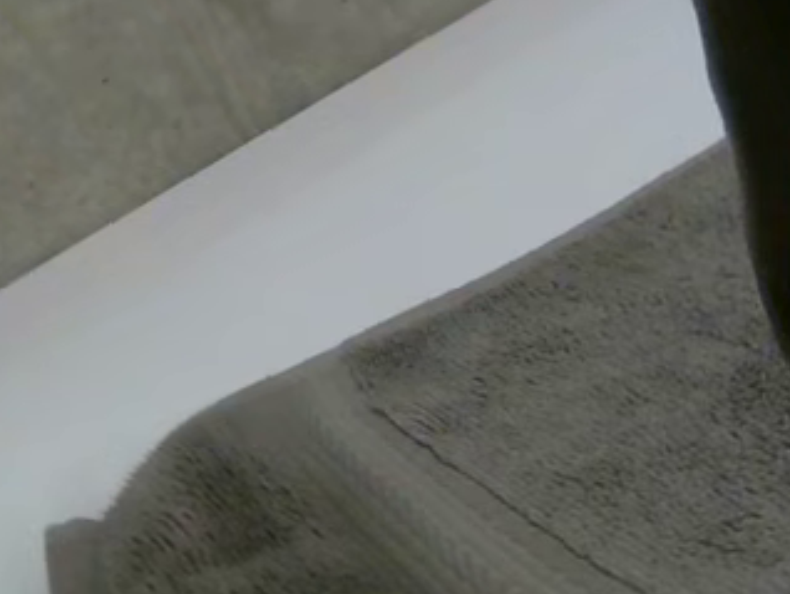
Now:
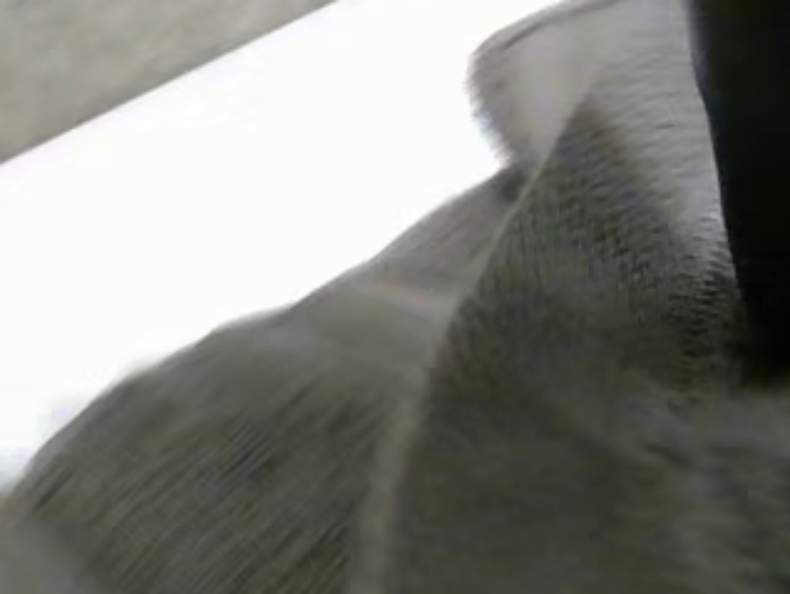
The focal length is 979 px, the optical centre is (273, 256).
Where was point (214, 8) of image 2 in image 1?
out of view
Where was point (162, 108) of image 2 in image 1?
[448, 52]
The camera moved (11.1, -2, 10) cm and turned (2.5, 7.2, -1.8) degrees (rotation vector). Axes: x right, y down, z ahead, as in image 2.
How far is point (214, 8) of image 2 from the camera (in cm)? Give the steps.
Match in image 1: out of view, so can't triangulate
Depth by eye ≈ 68.8 cm
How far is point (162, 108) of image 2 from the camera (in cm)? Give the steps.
Match in image 1: (448, 52)
Lens distortion: small
Without the rotation = (448, 52) rotated by (-2.5, -7.2, 1.8) degrees = (328, 102)
Disparity in x = 328 - 162 = 166 px
Pixels from centre = 328 - 273 = 55 px
Depth = (focal length * move right - pixels from centre * move ahead) / disparity = (979 * 11.1 - 55 * 10) / 166 = (10866.9 - 550) / 166 = 10316.9 / 166 = 62.1 cm
